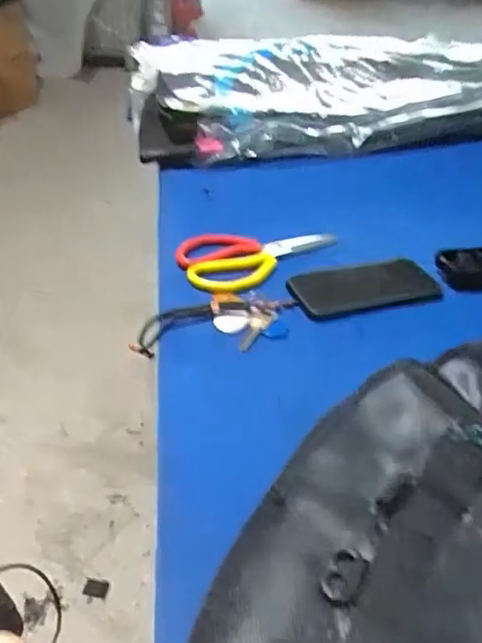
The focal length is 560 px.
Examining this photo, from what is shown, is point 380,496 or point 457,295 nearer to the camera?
point 380,496

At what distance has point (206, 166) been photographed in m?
0.892

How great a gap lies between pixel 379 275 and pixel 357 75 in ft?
2.413

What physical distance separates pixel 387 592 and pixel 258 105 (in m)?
0.878

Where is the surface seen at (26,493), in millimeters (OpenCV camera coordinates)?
(-503, 403, 1275)

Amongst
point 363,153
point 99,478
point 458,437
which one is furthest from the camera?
point 99,478

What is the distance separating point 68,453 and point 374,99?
1.082m

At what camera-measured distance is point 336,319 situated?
60.4 cm

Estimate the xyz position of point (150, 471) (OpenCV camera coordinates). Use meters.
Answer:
(-0.218, 0.360, 1.321)

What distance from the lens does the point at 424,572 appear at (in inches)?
14.70

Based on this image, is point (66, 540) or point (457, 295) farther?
point (66, 540)

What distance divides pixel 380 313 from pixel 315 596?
1.097 feet

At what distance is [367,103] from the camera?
1.193m

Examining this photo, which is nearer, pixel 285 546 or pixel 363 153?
pixel 285 546

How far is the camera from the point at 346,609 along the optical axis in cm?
35.5

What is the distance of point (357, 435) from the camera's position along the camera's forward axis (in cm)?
46.4

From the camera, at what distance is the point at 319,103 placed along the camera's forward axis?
3.802ft

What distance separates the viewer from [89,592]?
107.3cm

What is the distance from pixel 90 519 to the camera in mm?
1224

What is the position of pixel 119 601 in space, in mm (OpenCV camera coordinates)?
(-243, 558, 1088)

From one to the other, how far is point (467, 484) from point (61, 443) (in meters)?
1.175

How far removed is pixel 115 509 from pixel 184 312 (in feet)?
2.639

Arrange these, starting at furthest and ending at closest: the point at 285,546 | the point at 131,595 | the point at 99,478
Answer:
the point at 99,478 → the point at 131,595 → the point at 285,546
